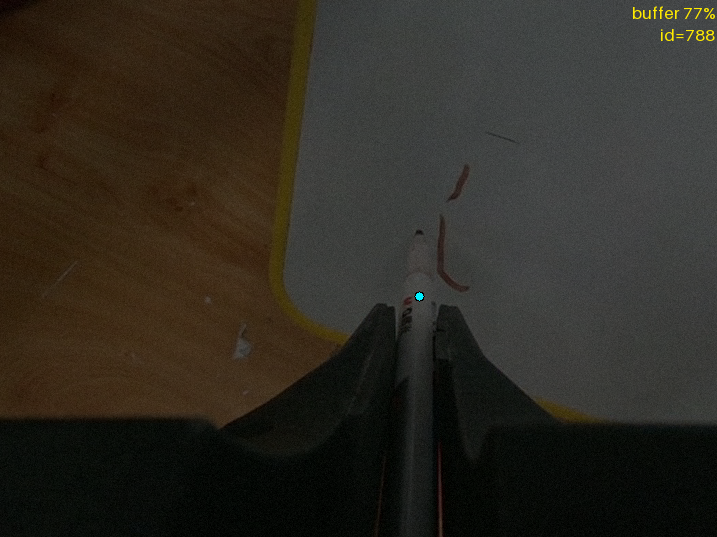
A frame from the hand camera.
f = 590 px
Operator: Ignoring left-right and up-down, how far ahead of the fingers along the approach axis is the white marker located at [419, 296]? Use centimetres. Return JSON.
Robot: {"result_cm": 0.5}
